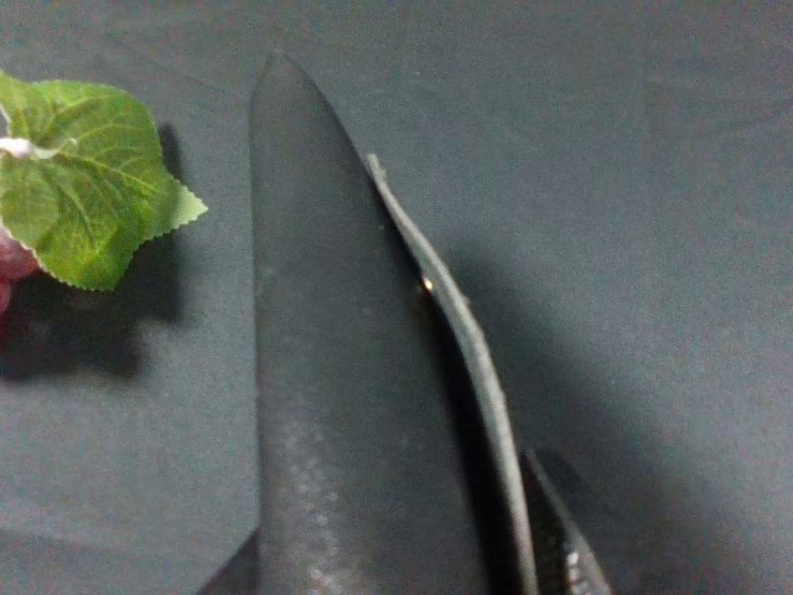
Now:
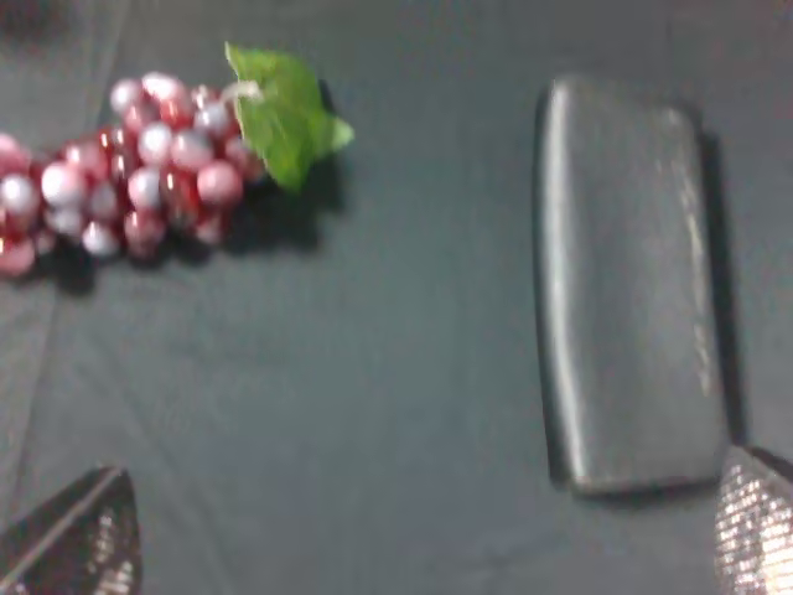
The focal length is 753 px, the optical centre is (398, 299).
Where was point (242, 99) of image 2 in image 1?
[3, 159]
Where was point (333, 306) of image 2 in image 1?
[155, 473]
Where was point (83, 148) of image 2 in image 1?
out of view
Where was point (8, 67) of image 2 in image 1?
out of view
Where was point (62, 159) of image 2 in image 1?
out of view
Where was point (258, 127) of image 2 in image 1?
[31, 202]
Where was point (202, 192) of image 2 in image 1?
out of view
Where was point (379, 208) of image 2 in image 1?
[238, 322]
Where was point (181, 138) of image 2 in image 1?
out of view
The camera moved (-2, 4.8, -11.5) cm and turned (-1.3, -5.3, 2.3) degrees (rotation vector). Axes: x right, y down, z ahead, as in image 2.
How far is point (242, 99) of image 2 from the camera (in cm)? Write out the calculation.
In image 1: (3, 159)
Lens distortion: small
With the camera's turn undone = (3, 159) rotated by (1.3, 5.3, -2.3) degrees = (81, 162)
Disparity in x = 81 − 242 = -161 px
Pixels from centre = 81 − 398 = -317 px
Depth = (focal length × move right − pixels from centre × move ahead) ÷ disparity = (753 × (-2) − (-317) × (-11.5)) ÷ (-161) = (-1506 − 3645.5) ÷ (-161) = -5151.5 ÷ (-161) = 32.0 cm
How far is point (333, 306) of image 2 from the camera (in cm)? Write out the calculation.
In image 1: (155, 473)
Lens distortion: small
With the camera's turn undone = (155, 473) rotated by (1.3, 5.3, -2.3) degrees = (237, 459)
Disparity in y = 459 − 306 = 153 px
Pixels from centre = 459 − 299 = 160 px
Depth = (focal length × move down − pixels from centre × move ahead) ÷ disparity = (753 × 4.8 − 160 × (-11.5)) ÷ 153 = (3614.4 − (-1840)) ÷ 153 = 5454.4 ÷ 153 = 35.6 cm
